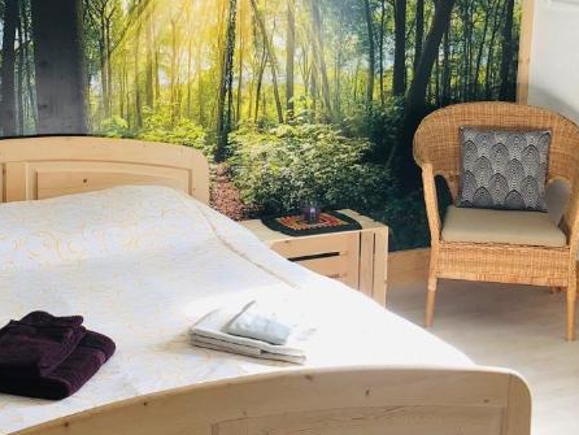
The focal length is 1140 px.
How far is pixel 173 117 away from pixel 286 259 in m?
0.83

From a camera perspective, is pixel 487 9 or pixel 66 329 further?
pixel 487 9

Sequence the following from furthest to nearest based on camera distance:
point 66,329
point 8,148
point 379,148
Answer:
point 379,148
point 8,148
point 66,329

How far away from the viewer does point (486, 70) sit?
542cm

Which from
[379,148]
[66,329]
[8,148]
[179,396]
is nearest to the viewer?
[179,396]

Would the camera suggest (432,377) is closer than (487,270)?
Yes

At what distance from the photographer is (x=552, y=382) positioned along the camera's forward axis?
4.41 metres

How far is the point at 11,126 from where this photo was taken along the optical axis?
14.5 feet

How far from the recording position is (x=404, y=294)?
5.32 m

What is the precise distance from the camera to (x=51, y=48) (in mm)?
4418

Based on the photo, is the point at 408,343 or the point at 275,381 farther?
the point at 408,343

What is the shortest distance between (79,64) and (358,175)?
1.45 meters

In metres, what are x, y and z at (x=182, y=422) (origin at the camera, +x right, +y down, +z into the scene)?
(-0.24, 0.46, 2.60)

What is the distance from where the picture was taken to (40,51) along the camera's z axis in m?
4.40

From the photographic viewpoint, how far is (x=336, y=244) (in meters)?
4.79

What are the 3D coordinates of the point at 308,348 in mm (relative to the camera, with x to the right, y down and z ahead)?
(48, 359, 3189)

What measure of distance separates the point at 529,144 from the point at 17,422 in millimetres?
3006

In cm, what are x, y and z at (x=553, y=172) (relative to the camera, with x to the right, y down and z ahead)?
(115, -21, 517)

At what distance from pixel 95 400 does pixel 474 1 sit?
124 inches

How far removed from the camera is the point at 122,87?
460 cm

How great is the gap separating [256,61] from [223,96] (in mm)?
210

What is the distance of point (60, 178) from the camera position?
14.7ft

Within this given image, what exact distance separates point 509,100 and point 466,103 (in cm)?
35
